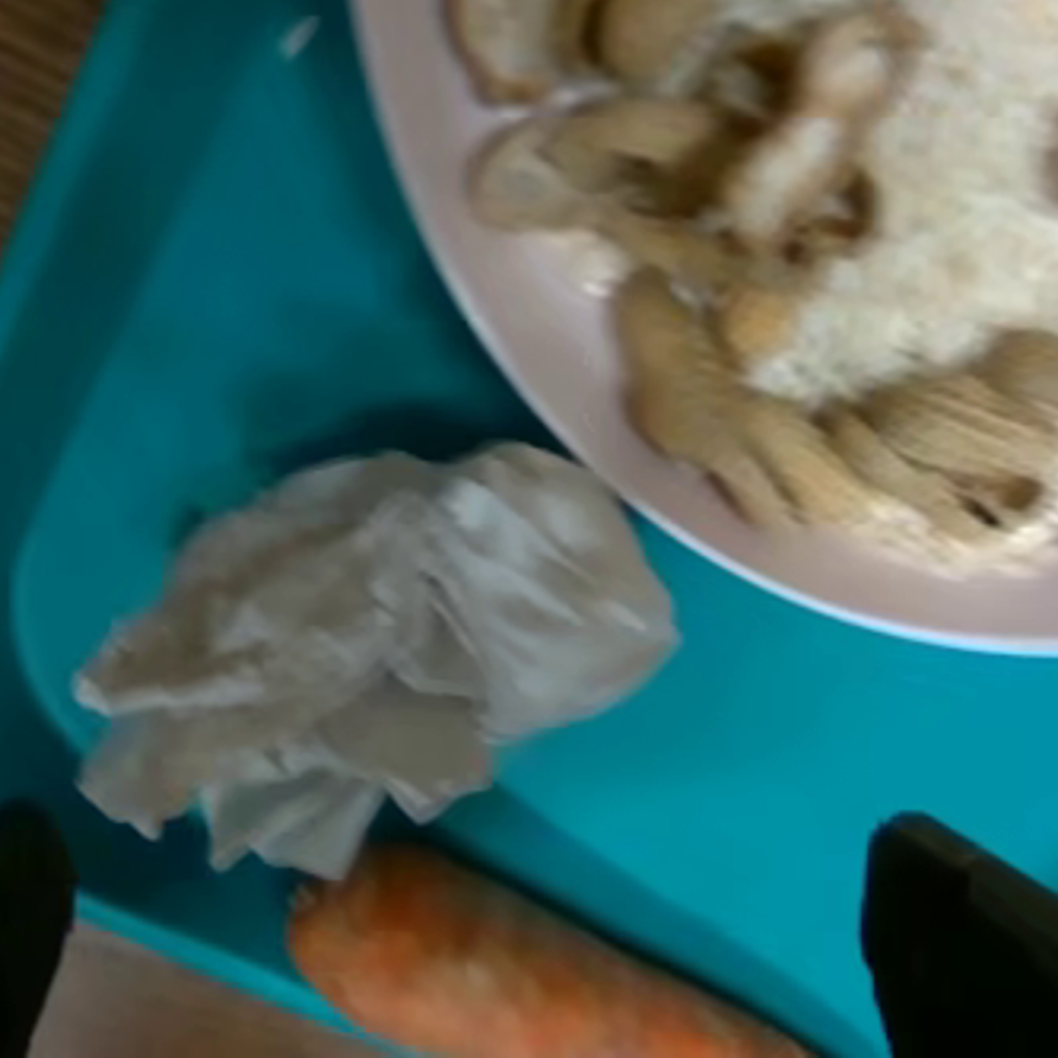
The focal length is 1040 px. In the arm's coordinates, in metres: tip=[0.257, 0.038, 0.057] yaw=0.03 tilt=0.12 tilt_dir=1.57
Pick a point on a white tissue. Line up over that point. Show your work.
White tissue: at (408, 614)
Where the gripper would land: (462, 677)
Gap right in the picture ≈ -0.007 m
Gap up in the picture ≈ 0.009 m
Picture right, in the arm's axes = (cos(yaw), sin(yaw)) = (cos(0.03), sin(0.03)) = (1.000, 0.030)
Picture up, in the arm's axes = (-sin(yaw), cos(yaw)) = (-0.030, 1.000)
Move = gap right * picture right + gap up * picture up = -0.007 * (1.000, 0.030) + 0.009 * (-0.030, 1.000) = (-0.007, 0.009) m
Goal = tip + move = (0.257, 0.038) + (-0.007, 0.009) = (0.250, 0.047) m
Length of the move = sqrt((-0.007)^2 + 0.009^2) = 0.011 m
Lined up before the move (within 0.02 m)? 0.011 < 0.02, so yes
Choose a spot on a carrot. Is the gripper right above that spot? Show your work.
Carrot: at (443, 961)
Where the gripper would land: (462, 677)
Gap right in the picture ≈ -0.003 m
Gap up in the picture ≈ -0.053 m
Picture right, in the arm's axes = (cos(yaw), sin(yaw)) = (cos(0.03), sin(0.03)) = (1.000, 0.030)
Picture up, in the arm's axes = (-sin(yaw), cos(yaw)) = (-0.030, 1.000)
Move = gap right * picture right + gap up * picture up = -0.003 * (1.000, 0.030) + (-0.053) * (-0.030, 1.000) = (-0.001, -0.053) m
Goal = tip + move = (0.257, 0.038) + (-0.001, -0.053) = (0.256, -0.015) m
Length of the move = sqrt((-0.001)^2 + (-0.053)^2) = 0.053 m
Lined up (within 0.02 m)? 0.053 >= 0.02, so no
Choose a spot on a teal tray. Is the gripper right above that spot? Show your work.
Teal tray: at (223, 341)
Where the gripper would land: (462, 677)
Gap right in the picture ≈ -0.034 m
Gap up in the picture ≈ 0.034 m
Picture right, in the arm's axes = (cos(yaw), sin(yaw)) = (cos(0.03), sin(0.03)) = (1.000, 0.030)
Picture up, in the arm's axes = (-sin(yaw), cos(yaw)) = (-0.030, 1.000)
Move = gap right * picture right + gap up * picture up = -0.034 * (1.000, 0.030) + 0.034 * (-0.030, 1.000) = (-0.035, 0.033) m
Goal = tip + move = (0.257, 0.038) + (-0.035, 0.033) = (0.222, 0.071) m
Length of the move = sqrt((-0.035)^2 + 0.033^2) = 0.048 m
Lined up (within 0.02 m)? 0.048 >= 0.02, so no
